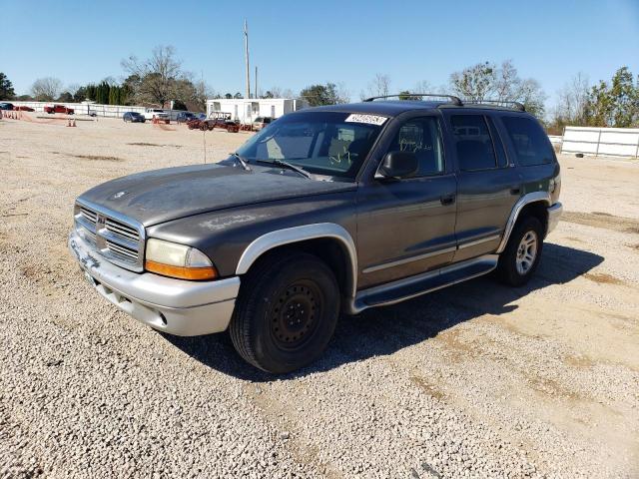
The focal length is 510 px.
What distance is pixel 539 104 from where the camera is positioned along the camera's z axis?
2128 inches

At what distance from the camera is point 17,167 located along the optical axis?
13008 millimetres

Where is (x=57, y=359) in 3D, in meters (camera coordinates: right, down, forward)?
(-1.82, 0.83, 3.50)

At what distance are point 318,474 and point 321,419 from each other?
0.47 m

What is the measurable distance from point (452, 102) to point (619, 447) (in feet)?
10.6

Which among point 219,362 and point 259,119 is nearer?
point 219,362

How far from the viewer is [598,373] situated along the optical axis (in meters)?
3.77

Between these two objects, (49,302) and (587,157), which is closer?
(49,302)

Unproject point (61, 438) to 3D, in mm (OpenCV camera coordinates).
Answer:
(-1377, 1063, 2695)

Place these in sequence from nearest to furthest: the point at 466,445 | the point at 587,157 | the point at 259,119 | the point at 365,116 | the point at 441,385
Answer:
the point at 466,445 < the point at 441,385 < the point at 365,116 < the point at 587,157 < the point at 259,119

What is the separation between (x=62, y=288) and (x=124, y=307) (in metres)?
1.93

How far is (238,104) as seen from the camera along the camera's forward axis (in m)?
65.7

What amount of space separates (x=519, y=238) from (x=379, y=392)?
2819 mm

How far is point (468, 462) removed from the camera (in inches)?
107

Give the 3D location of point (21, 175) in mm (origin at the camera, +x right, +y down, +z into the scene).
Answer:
(-6857, -1482, 11625)

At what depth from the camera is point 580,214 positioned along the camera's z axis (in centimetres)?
1037

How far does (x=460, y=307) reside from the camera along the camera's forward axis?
491 centimetres

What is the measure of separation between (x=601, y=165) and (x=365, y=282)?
1019 inches

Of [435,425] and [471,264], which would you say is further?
[471,264]

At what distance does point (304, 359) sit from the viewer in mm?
3557

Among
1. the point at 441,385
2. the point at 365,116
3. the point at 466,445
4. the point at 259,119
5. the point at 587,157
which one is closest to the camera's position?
the point at 466,445

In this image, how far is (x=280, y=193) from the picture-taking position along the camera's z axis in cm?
344

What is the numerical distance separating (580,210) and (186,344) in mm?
9798
